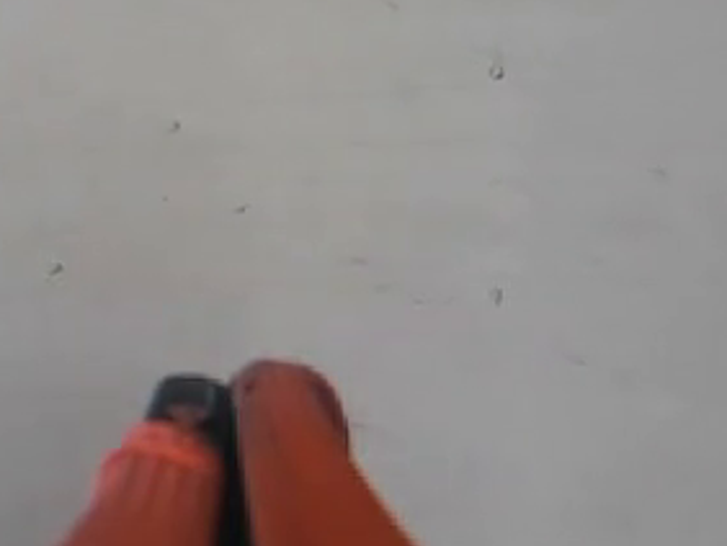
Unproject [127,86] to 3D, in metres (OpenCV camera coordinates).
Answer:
(-0.066, -0.052, 0.351)

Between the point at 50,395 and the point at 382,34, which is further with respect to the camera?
the point at 382,34

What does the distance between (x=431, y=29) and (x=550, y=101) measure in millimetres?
38

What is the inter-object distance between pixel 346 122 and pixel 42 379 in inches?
4.22

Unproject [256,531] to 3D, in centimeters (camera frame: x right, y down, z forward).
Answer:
(-0.8, 1.9, 9.6)

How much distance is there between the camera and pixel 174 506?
92 millimetres

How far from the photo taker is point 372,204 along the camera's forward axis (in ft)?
1.131

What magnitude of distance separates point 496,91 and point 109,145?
108 millimetres

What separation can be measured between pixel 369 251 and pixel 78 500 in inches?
3.90

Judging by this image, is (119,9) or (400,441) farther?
(119,9)

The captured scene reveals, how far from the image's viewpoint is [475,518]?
32.9 centimetres

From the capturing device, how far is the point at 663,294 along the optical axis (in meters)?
0.341

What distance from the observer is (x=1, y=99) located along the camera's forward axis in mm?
350

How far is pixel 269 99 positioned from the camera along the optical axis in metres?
0.350

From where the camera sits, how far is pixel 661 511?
1.083 feet

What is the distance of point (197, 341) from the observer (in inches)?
13.24

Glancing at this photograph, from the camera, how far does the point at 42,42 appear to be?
0.353 m

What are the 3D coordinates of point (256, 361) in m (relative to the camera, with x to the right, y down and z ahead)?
(-0.028, 0.023, 0.332)

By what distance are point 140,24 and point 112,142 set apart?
36mm

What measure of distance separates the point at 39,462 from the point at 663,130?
187mm
